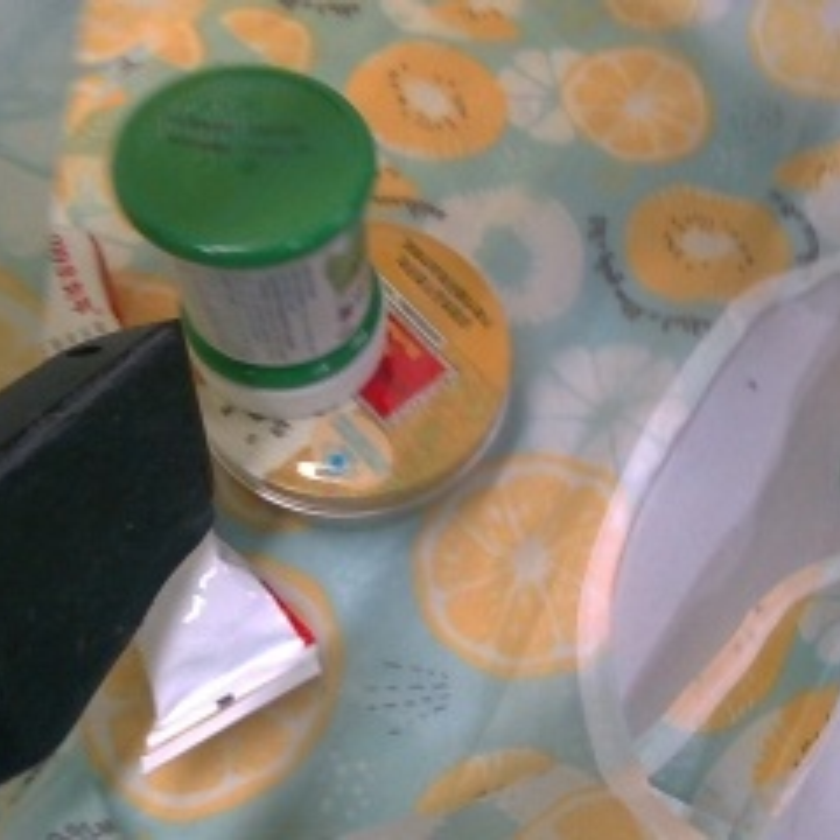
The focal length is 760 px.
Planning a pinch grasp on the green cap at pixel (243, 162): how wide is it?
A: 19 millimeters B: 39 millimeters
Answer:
B: 39 millimeters
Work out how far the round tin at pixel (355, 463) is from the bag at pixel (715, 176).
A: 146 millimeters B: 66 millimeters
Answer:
A: 146 millimeters
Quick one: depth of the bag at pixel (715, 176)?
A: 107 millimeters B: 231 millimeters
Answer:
B: 231 millimeters
